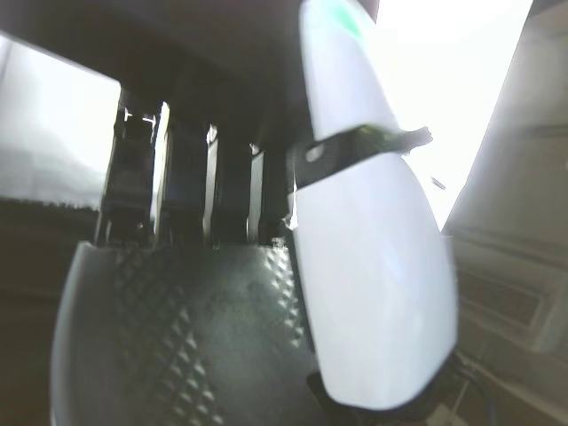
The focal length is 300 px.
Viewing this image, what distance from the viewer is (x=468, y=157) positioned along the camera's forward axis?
756mm

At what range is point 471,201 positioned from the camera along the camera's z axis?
1701 millimetres

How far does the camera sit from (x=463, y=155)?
74.7 cm

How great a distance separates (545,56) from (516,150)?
17.43 inches

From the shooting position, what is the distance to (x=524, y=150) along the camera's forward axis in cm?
149.4

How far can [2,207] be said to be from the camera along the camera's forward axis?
1.157ft

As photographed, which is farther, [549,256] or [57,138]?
[549,256]

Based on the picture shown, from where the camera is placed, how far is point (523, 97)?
1.449m

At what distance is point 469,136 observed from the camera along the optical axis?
741 millimetres

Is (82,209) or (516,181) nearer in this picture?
(82,209)

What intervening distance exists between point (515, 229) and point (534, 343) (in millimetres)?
618

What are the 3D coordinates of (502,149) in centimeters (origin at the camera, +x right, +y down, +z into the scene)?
(112.8, -45.6, 156.1)

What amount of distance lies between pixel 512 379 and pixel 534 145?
51.07 inches

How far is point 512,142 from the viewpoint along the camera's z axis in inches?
60.00

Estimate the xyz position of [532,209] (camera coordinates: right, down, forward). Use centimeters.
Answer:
(124.3, -12.6, 149.7)

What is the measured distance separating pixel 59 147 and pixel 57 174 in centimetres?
3.4

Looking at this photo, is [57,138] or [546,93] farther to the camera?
[546,93]

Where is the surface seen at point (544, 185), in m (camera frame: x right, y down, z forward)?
(1.268, -0.243, 1.452)

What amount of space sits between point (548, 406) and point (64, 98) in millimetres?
2318

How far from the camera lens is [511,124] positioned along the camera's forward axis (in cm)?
151.4

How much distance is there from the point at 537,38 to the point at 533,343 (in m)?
1.537
